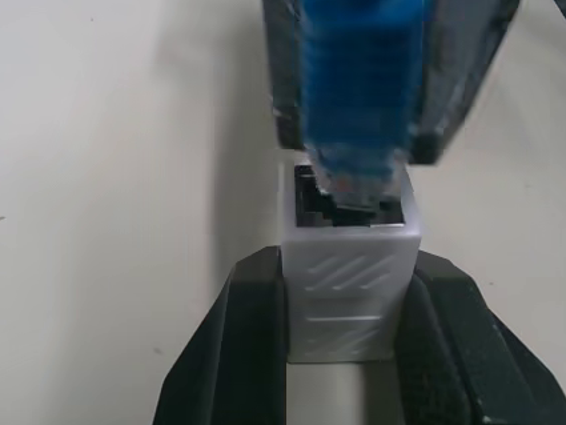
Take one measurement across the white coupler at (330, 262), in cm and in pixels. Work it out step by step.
Real size ~ 2.0 cm
Edge pixels: (282, 260), (413, 268)
Size in pixels = sqrt((413 - 282)**2 + (268 - 260)**2) = 131 px
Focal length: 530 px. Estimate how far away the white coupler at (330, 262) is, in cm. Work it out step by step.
Depth = focal length * real size / size in pixels = 530 * 2.0 / 131 = 8.1 cm
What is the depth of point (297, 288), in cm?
8.2
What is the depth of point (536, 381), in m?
0.064
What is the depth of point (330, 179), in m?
0.067
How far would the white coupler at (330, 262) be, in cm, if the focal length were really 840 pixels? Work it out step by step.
Depth = focal length * real size / size in pixels = 840 * 2.0 / 131 = 12.8 cm
